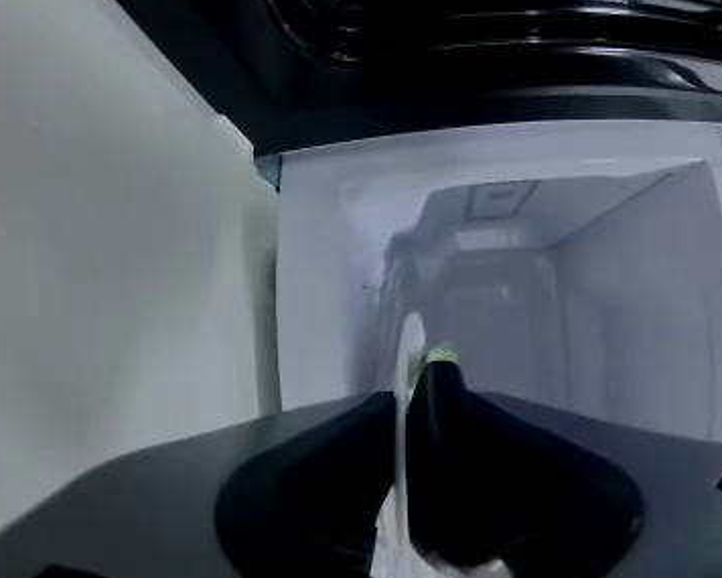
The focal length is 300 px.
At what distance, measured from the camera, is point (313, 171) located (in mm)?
129

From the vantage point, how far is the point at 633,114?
0.242 ft

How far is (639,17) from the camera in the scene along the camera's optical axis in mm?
45

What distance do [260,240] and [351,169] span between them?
0.165 ft

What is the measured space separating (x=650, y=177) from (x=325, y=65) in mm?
157

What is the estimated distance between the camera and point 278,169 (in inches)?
5.29

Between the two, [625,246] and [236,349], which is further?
[625,246]

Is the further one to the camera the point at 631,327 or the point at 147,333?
the point at 631,327

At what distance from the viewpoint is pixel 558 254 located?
0.292 m

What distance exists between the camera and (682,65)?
48 millimetres

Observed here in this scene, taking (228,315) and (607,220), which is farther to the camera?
(607,220)

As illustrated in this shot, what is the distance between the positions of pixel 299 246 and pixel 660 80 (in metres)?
0.154

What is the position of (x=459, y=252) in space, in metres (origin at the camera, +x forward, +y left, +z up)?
(0.354, -0.118, 0.043)

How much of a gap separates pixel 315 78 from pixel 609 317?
0.266m

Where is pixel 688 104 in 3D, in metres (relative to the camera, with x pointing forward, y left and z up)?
(0.059, -0.118, 0.066)

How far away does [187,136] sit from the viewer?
92mm

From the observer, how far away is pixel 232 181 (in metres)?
0.115

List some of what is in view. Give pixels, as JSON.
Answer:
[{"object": "eggplant", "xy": [439, 402]}]
